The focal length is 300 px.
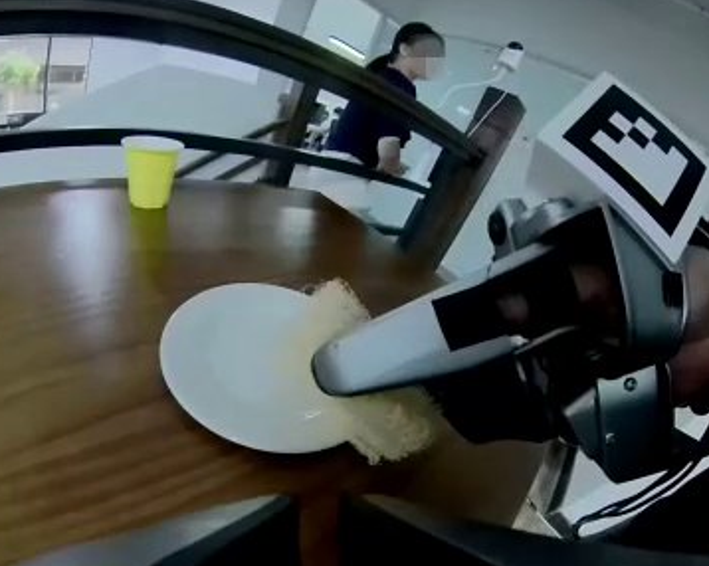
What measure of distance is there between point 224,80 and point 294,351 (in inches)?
94.82

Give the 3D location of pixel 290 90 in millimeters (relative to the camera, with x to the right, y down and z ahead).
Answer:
(-442, -1472, 2137)

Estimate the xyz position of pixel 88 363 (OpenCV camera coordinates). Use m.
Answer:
(-0.158, 0.040, 0.135)

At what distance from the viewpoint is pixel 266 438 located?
0.139 m

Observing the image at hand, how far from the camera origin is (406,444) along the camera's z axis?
4.84 inches

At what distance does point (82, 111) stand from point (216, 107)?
34.63 inches

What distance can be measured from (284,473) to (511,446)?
0.652ft

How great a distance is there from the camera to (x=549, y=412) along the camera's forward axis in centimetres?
12.5

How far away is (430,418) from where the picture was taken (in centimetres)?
12.7

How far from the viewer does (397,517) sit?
2.55 inches

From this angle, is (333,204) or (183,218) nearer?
(183,218)

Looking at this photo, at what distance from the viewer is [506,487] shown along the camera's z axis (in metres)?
0.180

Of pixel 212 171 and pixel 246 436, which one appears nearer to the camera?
pixel 246 436

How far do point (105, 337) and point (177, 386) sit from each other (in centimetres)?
7.2

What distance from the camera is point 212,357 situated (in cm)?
17.5

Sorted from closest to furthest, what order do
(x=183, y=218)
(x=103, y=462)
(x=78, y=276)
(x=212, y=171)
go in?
(x=103, y=462)
(x=78, y=276)
(x=183, y=218)
(x=212, y=171)

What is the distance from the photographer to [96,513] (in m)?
0.076

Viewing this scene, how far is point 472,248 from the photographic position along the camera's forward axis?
3272 mm

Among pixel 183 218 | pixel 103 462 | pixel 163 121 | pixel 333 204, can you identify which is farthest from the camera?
pixel 163 121

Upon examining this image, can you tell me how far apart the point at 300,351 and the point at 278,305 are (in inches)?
4.60

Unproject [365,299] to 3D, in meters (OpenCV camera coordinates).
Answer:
(0.012, 0.018, 0.333)

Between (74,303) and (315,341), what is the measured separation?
18.7 cm

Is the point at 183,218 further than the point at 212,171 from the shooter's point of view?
No
